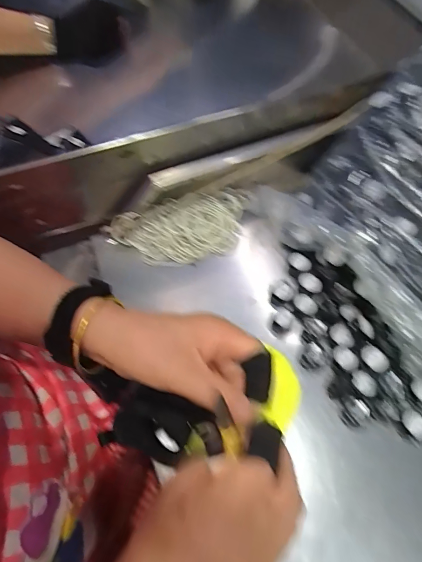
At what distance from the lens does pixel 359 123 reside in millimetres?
434

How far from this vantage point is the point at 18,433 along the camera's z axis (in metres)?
0.31

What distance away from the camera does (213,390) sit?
0.25m

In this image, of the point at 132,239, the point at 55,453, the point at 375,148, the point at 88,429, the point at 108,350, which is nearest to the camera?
the point at 108,350

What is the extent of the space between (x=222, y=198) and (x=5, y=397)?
13.09 inches

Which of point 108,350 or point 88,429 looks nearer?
point 108,350

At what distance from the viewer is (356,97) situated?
448 mm

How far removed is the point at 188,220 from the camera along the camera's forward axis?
0.47 meters

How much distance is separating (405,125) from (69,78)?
569 mm

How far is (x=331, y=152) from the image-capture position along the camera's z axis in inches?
18.18

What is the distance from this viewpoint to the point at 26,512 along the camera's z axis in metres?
0.28

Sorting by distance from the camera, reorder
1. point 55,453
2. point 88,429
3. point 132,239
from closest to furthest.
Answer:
point 55,453 → point 88,429 → point 132,239

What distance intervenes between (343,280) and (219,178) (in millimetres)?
192

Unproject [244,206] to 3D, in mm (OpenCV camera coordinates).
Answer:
(45, -99, 498)

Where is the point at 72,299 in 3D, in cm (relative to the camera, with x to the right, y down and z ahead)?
(-11.3, 1.5, 30.3)

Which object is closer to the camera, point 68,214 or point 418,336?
point 418,336

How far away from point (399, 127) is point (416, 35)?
0.22 metres

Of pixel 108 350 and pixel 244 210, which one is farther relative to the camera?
pixel 244 210

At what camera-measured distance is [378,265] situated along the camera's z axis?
0.39 metres

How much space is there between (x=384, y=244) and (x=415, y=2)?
0.37m

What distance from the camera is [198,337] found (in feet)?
0.86

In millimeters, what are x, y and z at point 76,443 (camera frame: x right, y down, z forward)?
(-129, 155, 356)

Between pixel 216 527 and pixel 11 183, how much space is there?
375mm
